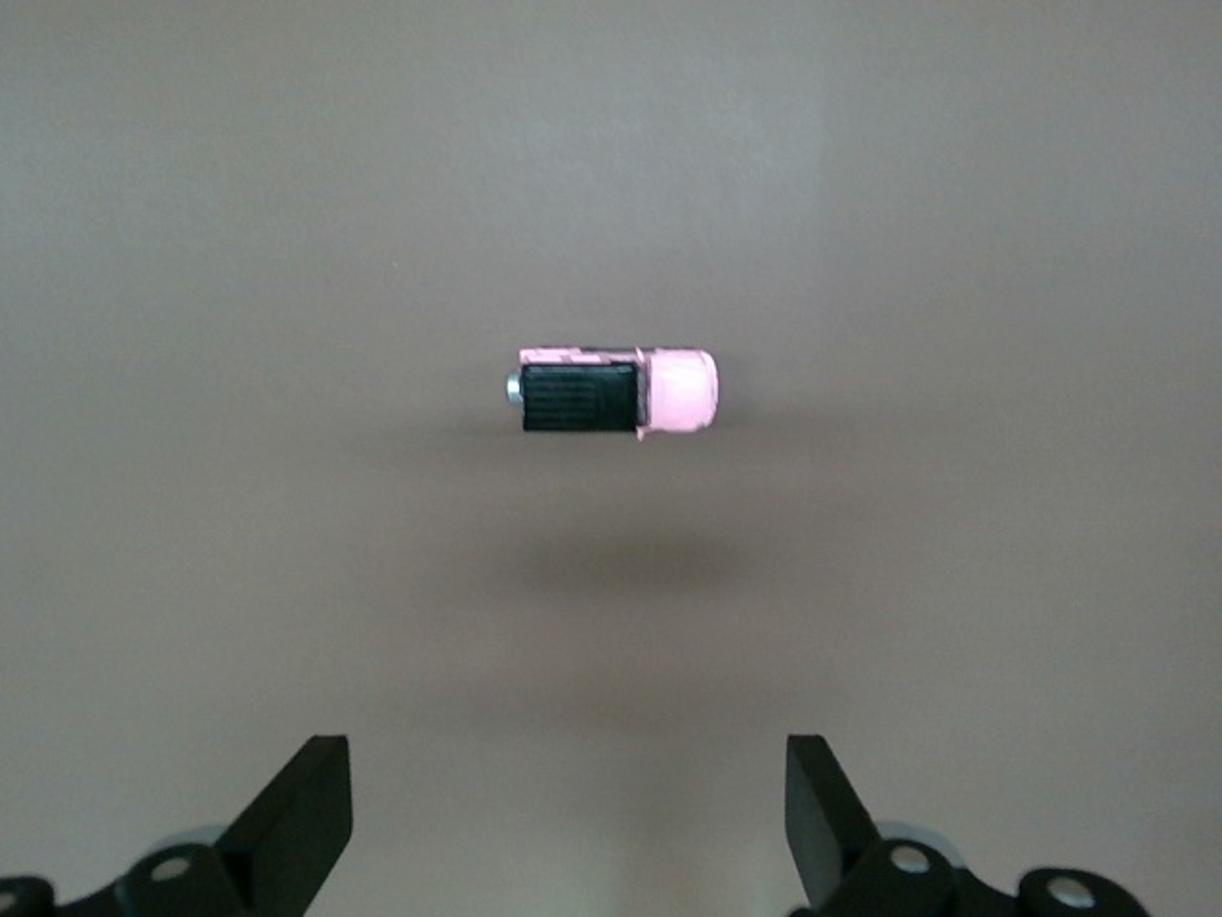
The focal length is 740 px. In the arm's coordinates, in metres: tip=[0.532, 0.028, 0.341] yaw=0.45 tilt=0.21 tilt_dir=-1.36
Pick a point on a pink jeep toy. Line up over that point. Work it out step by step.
Pink jeep toy: pixel (623, 390)
Spot straight below the gripper: (624, 425)
Gap right in the picture ~ -0.001 m
Gap up in the picture ~ 0.021 m
Picture right, in the arm's axes = (cos(yaw), sin(yaw)) = (cos(0.45), sin(0.45)) = (0.900, 0.435)
Picture up, in the arm's axes = (-sin(yaw), cos(yaw)) = (-0.435, 0.900)
Move = gap right * picture right + gap up * picture up = -0.001 * (0.900, 0.435) + 0.021 * (-0.435, 0.900) = (-0.010, 0.018) m
Goal = tip + move = (0.532, 0.028) + (-0.010, 0.018) = (0.522, 0.046) m
Distance to move = sqrt((-0.010)**2 + 0.018**2) = 0.021 m
Lined up to begin with (within 0.02 m)? 0.021 >= 0.02, so no
